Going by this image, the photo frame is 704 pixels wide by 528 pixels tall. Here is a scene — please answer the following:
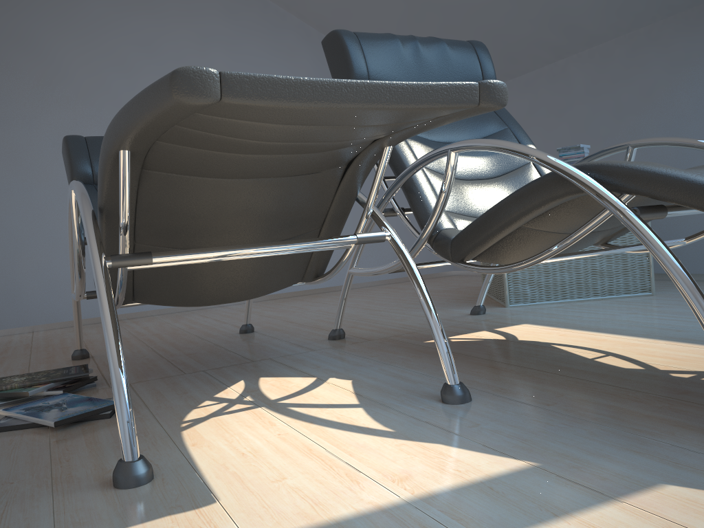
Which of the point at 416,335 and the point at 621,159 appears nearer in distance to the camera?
the point at 416,335

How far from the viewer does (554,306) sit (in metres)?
2.96

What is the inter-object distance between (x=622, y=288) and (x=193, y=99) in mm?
2728

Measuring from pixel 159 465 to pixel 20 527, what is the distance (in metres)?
0.28

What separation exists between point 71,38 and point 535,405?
3.98 metres

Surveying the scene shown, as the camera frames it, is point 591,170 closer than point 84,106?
Yes

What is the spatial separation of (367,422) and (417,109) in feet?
2.36

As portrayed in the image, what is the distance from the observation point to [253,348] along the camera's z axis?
254 cm

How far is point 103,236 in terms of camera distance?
1.56m

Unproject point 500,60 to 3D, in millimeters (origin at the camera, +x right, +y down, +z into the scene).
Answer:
(1081, -1475, 4426)

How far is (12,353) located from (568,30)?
3.71 metres

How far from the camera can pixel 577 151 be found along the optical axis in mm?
3188

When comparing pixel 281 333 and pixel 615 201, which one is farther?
pixel 281 333

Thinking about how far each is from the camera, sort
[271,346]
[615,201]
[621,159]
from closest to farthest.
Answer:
[615,201]
[271,346]
[621,159]

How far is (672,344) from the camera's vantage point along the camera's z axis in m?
1.90

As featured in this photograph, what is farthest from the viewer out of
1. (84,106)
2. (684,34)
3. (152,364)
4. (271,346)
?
(84,106)

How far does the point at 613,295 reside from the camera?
3068 mm

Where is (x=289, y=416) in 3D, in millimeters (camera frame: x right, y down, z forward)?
(-154, 376, 1504)

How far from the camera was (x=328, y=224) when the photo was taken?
1.85 metres

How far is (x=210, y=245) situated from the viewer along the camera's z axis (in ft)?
5.52

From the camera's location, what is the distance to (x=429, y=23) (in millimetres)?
4286

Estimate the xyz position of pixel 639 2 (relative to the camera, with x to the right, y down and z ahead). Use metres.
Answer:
(1.61, -1.47, 3.43)

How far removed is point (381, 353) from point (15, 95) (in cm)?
319
